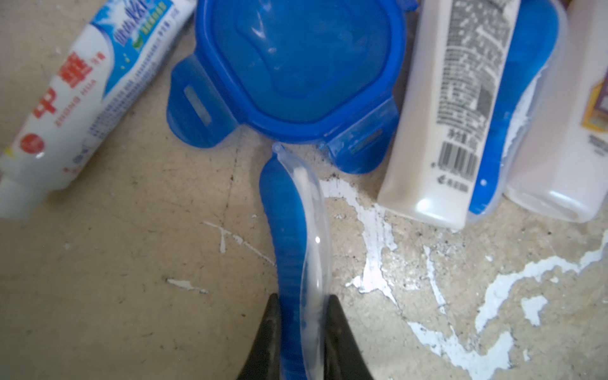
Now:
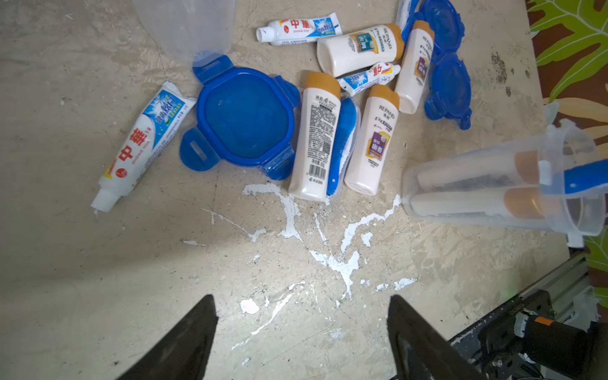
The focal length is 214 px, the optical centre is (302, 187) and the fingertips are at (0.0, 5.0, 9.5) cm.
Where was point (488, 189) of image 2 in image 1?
out of view
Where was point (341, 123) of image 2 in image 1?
[515, 46]
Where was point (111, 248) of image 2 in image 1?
[46, 281]
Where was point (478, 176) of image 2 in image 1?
out of view
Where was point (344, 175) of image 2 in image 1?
[510, 171]
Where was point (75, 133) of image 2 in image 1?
out of view
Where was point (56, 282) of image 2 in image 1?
out of view
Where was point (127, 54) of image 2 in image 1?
out of view
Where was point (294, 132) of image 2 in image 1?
[401, 65]
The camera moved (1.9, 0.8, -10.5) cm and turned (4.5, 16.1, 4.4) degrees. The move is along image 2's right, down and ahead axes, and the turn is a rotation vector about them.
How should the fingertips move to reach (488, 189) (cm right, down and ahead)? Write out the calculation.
In image 1: out of view, so can't triangulate
Depth ≈ 19.1 cm
Right of the camera = (x − centre x) × depth ÷ focal length = (488 − 302) × 19.1 ÷ 214 = 16.6 cm
Down from the camera = (y − centre y) × depth ÷ focal length = (189 − 187) × 19.1 ÷ 214 = 0.2 cm
From the fingertips = (right, down, depth) − fingertips = (16.6, 0.2, 19.1) − (0.0, 5.0, 9.5) = (16.6, -4.8, 9.6) cm
Between the fingers? no
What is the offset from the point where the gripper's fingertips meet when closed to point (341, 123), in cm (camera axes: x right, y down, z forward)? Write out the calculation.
In image 1: (515, 46)
Lens distortion: small
With the camera's turn undone = (515, 46) rotated by (-4.5, -16.1, -4.4) degrees = (406, 81)
Shift in x = 406 − 341 = 65 px
Pixels from centre = 406 − 302 = 104 px
Depth = (focal length × move right − pixels from centre × move ahead) ÷ shift = (214 × 1.9 − 104 × (-10.5)) ÷ 65 = (406.6 − (-1092)) ÷ 65 = 1498.6 ÷ 65 = 23.1 cm
Right of the camera ≈ 4.3 cm
Down from the camera ≈ -6.5 cm
From the fingertips = (right, down, depth) − fingertips = (4.3, -6.5, 23.1) − (0.0, 5.0, 9.5) = (4.3, -11.5, 13.6) cm
Between the fingers? no
